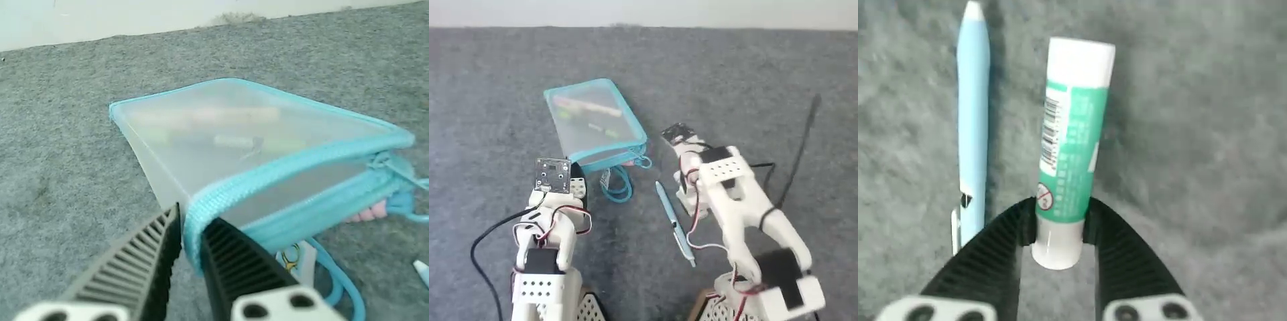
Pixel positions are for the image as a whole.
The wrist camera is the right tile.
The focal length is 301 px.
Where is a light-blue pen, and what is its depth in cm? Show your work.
Location: (972, 113)
Edges: (958, 127), (988, 128)
Apparent size = √((988 − 958)² + (128 − 127)²) = 30 px
Real size ≈ 1.2 cm
Distance from the camera = focal length × real size ÷ apparent size = 301 × 1.2 ÷ 30 = 12.0 cm
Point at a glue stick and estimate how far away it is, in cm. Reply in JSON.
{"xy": [1068, 144], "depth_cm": 10.0}
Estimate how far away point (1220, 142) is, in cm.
12.6
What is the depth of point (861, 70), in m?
0.11
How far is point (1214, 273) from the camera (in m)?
0.16
